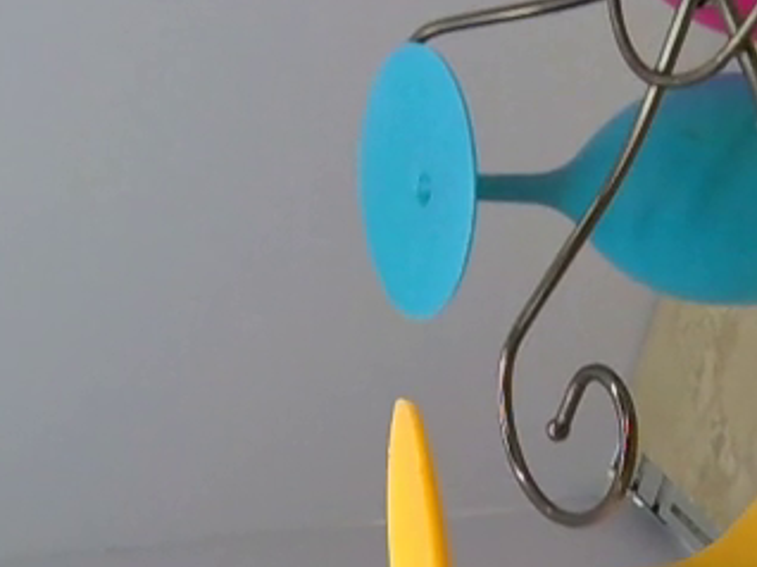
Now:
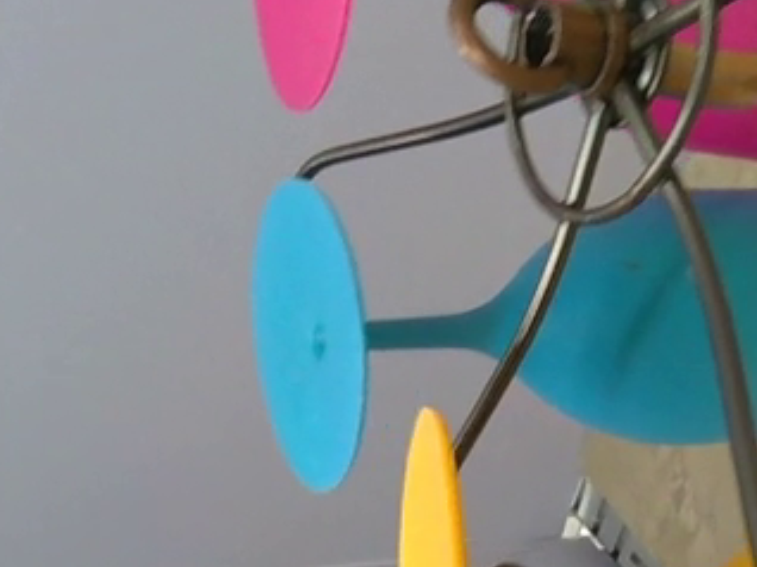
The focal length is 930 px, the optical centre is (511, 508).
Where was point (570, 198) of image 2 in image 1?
[660, 65]
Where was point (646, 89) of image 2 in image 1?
out of view
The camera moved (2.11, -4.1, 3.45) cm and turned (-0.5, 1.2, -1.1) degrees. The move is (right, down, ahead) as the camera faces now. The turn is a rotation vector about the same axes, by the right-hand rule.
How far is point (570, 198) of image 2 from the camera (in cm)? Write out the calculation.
Same point in image 1: (660, 65)
Lens distortion: small
With the camera's turn undone = (660, 65) rotated by (0.5, -1.2, 1.1) degrees = (649, 59)
Disparity in y = 59 - 198 = -139 px
Pixels from centre = 59 - 508 = -449 px
Depth = (focal length · move down - pixels from centre · move ahead) / disparity = (930 · (-4.1) - (-449) · 3.45) / (-139) = (-3813 - (-1549.05)) / (-139) = -2263.95 / (-139) = 16.3 cm
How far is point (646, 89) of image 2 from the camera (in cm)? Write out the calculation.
Same point in image 1: out of view, so can't triangulate
Estimated depth ≈ 15.3 cm
